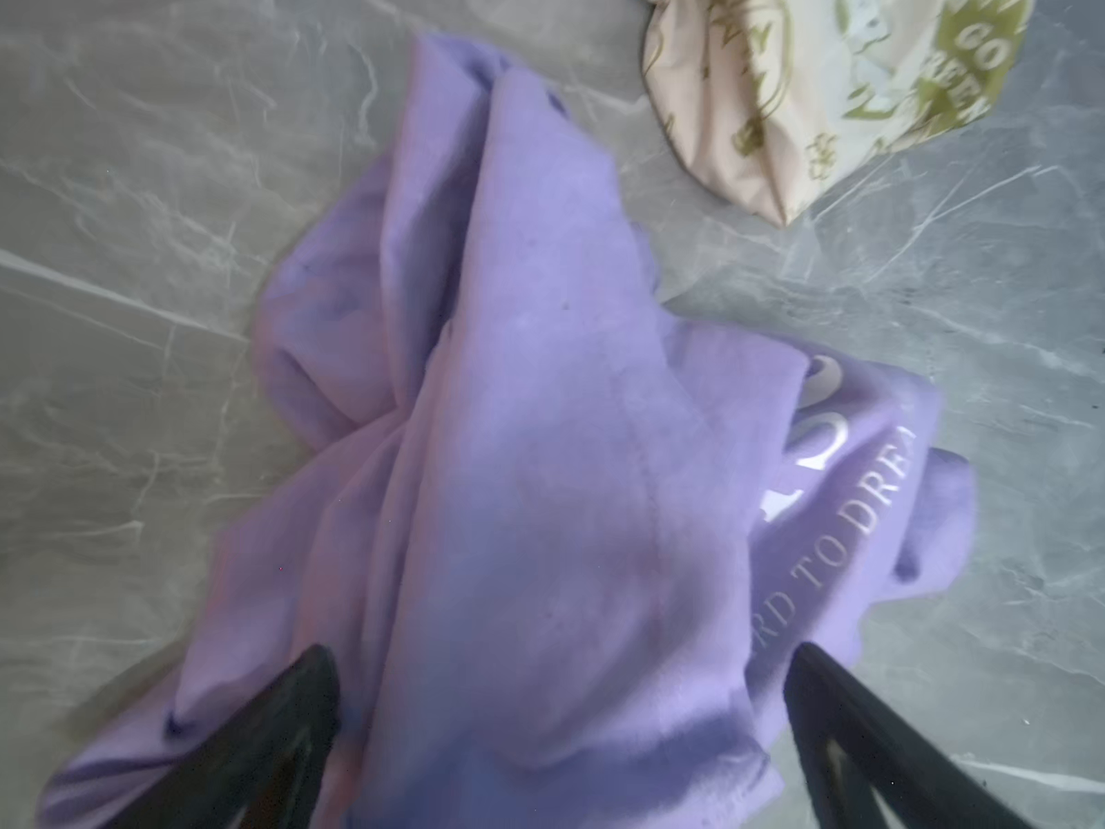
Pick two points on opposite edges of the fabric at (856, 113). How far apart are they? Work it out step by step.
Actual size ≈ 14.4 cm
Endpoints: (657, 113), (984, 113)
Apparent size = 984 − 657 = 327 px
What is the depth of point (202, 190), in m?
0.167
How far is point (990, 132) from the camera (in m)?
0.253
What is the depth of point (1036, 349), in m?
0.251
